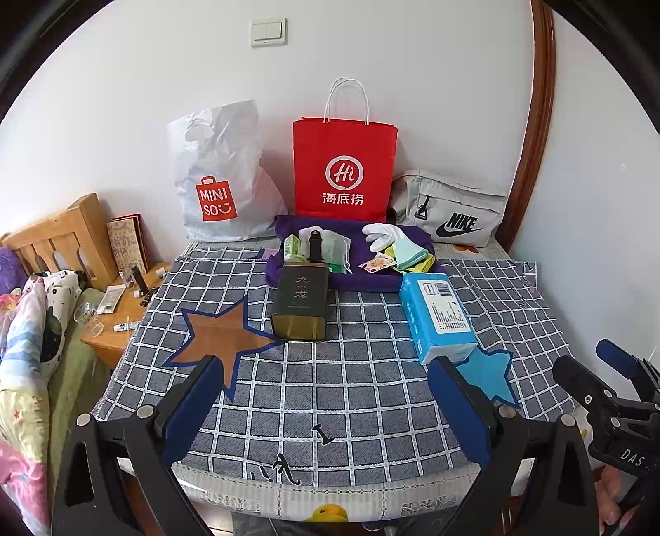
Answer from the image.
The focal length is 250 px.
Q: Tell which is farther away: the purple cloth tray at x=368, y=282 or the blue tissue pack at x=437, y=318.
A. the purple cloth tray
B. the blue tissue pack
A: A
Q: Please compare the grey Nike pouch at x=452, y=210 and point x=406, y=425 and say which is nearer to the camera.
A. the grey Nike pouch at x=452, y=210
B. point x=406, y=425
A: B
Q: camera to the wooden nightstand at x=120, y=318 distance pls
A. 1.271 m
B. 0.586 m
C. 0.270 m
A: B
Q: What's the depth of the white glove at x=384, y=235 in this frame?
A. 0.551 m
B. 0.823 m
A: A
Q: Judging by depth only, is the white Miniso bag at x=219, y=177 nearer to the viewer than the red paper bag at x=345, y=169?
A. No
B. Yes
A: B
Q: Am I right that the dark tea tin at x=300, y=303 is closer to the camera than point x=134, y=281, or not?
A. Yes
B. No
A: A
